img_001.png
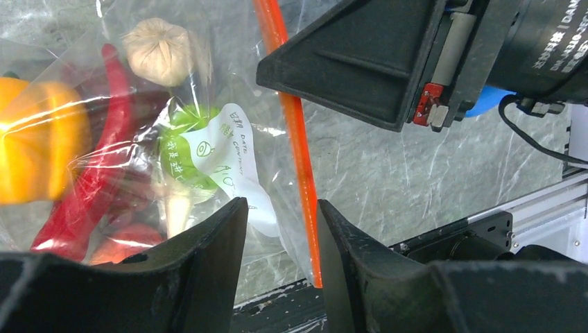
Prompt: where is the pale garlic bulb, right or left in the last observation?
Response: left

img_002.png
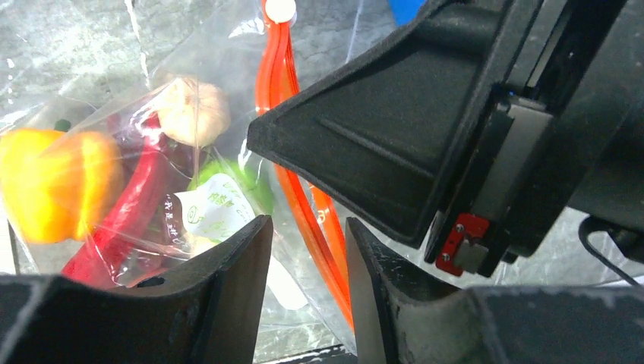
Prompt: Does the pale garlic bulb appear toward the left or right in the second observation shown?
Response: left

